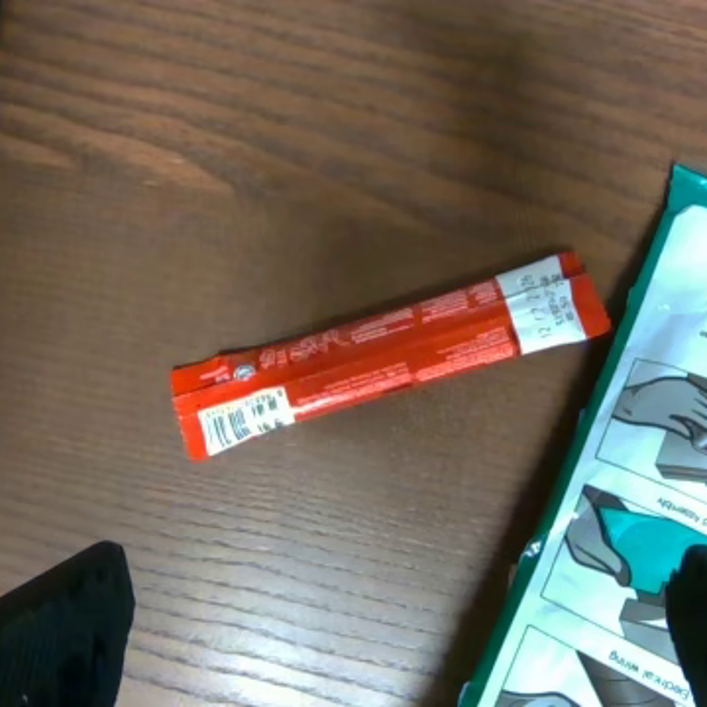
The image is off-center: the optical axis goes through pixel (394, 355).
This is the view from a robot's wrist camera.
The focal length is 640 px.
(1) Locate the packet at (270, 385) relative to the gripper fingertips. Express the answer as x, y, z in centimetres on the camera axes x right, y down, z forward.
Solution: (-4.3, -2.2, 13.0)
